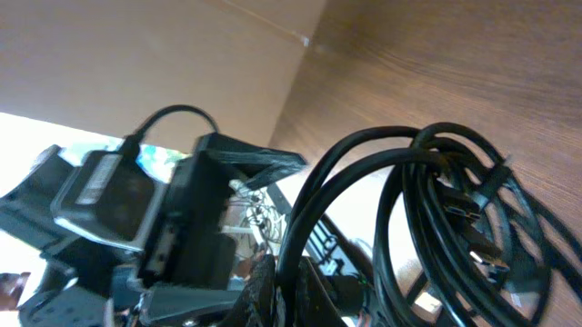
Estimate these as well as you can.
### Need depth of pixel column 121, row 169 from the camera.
17.2 cm

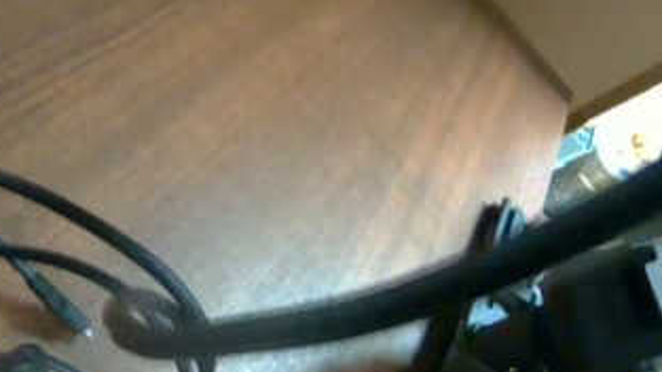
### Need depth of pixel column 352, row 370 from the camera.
47.2 cm

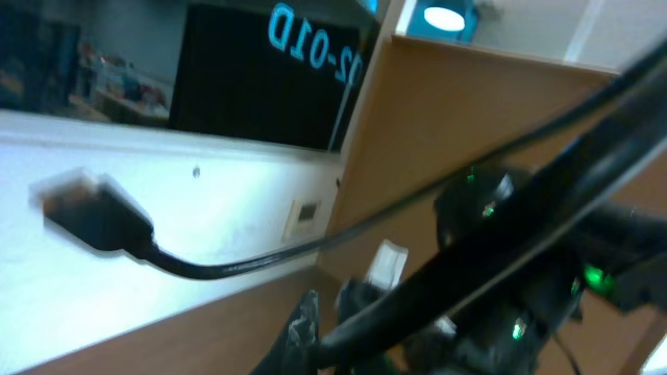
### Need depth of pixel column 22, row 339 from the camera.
50.2 cm

